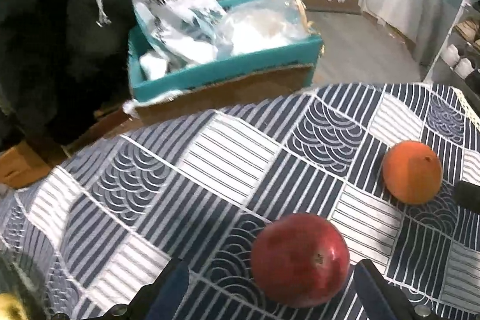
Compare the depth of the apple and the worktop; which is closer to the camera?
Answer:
apple
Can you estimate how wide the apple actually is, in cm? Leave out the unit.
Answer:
6.6
